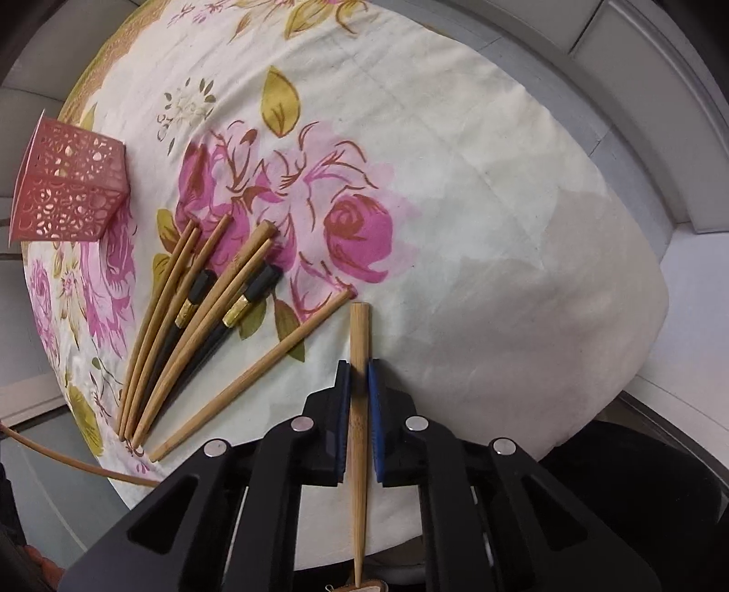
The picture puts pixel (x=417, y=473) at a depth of 7 cm.
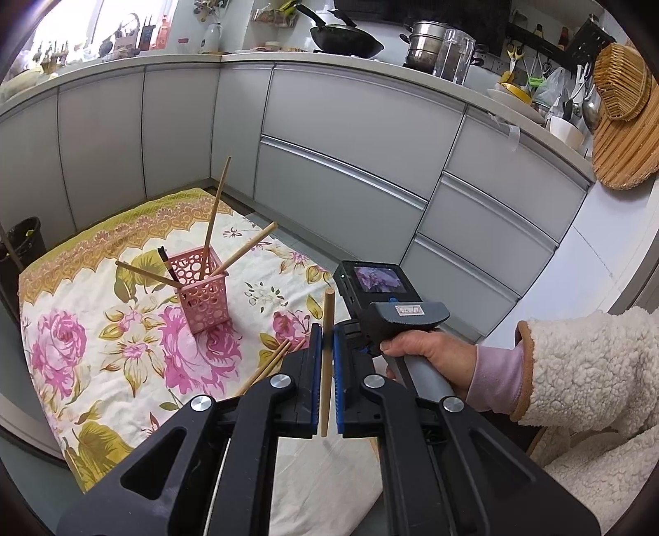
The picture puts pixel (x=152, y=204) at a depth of 54 cm.
